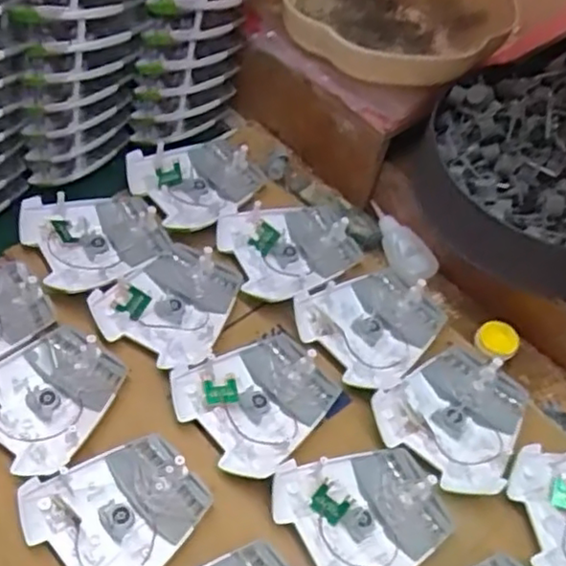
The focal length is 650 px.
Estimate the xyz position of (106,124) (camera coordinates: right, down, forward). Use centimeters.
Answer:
(-15.8, -13.8, 58.3)

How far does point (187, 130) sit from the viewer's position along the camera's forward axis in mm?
634

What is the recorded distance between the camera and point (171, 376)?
1.508 feet

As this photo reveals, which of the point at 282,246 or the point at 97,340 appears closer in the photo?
the point at 97,340

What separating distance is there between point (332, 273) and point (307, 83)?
168mm

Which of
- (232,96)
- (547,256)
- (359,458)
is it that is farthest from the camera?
(232,96)

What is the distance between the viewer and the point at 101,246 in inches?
20.85

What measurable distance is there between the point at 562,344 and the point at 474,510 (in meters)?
0.165

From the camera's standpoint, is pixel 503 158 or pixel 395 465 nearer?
pixel 395 465

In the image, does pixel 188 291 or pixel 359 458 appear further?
pixel 188 291

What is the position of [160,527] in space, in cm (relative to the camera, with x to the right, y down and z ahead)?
(-8.1, 16.1, 40.5)

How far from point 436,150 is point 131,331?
0.894 feet

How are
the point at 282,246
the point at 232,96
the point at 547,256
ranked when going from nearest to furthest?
the point at 547,256
the point at 282,246
the point at 232,96

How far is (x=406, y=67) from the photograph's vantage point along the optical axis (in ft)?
1.841

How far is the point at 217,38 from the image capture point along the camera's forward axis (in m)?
0.591

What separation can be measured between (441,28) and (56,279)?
41.7 cm

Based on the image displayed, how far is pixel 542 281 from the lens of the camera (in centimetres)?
52.1

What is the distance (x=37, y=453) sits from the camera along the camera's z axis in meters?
0.414

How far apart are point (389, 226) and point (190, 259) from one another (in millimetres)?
179

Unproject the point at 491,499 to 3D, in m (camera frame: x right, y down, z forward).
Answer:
(0.144, 0.151, 0.449)

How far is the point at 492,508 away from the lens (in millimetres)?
447

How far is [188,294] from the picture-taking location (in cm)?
51.5

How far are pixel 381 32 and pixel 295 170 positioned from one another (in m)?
0.137
